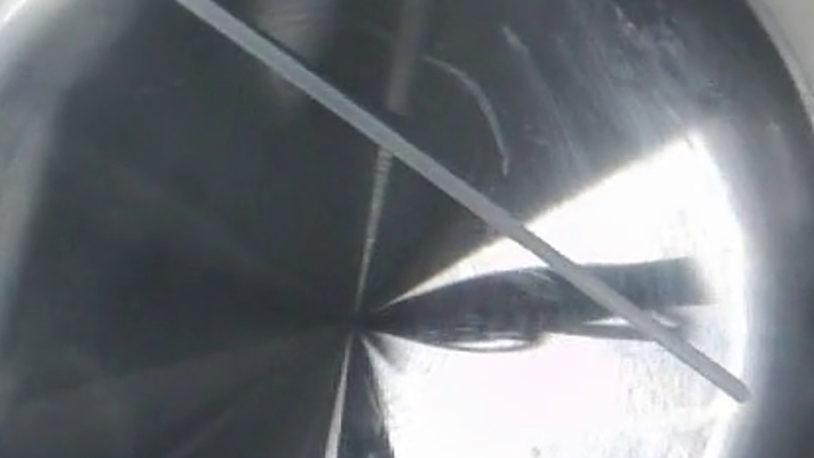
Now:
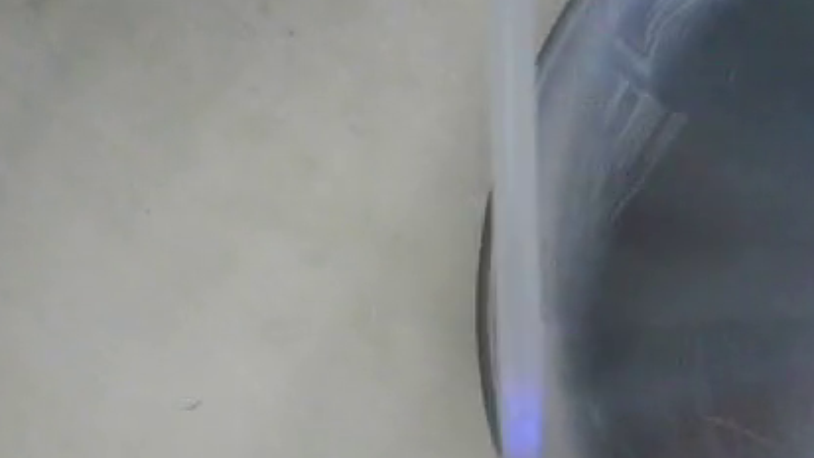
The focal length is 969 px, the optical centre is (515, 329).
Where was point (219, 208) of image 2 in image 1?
out of view
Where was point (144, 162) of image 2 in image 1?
out of view
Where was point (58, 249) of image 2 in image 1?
out of view
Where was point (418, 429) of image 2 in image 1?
out of view
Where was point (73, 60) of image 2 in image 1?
out of view
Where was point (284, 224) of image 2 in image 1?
out of view
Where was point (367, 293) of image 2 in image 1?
out of view
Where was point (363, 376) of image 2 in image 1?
out of view
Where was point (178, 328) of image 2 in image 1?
out of view
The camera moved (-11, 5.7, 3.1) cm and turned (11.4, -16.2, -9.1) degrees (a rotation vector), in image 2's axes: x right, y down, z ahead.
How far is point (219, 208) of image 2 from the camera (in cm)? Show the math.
Match in image 1: out of view, so can't triangulate
Estimated depth ≈ 28.2 cm
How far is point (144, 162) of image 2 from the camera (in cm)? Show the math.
Match in image 1: out of view, so can't triangulate
Estimated depth ≈ 28.9 cm
